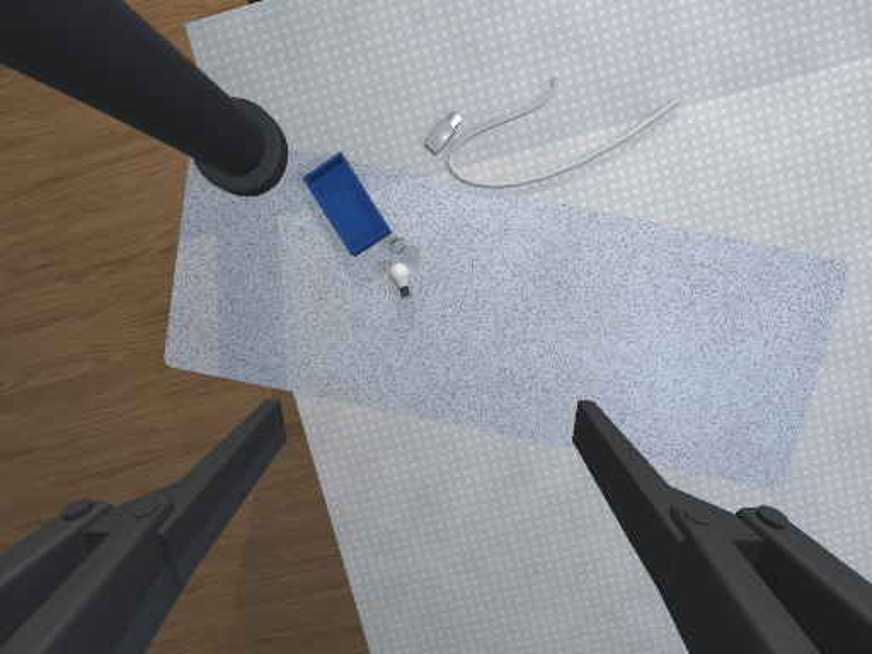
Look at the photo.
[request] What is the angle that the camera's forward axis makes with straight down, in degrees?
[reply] 5
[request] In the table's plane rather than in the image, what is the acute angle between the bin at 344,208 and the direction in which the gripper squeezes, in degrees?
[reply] 58
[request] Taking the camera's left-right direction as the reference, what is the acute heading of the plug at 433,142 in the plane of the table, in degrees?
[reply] 50
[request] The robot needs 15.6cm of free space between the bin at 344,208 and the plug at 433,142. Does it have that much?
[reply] nope
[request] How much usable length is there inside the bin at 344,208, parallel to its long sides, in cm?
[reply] 8.4
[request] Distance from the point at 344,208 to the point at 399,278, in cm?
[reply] 9.5
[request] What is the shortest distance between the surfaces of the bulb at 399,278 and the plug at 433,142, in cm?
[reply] 11.6
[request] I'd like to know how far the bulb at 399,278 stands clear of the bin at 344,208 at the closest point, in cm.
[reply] 3.1
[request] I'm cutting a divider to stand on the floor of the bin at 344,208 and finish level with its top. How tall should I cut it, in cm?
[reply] 1.4
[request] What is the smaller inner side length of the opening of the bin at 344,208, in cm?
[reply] 4.1
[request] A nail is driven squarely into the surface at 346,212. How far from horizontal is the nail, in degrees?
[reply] 90
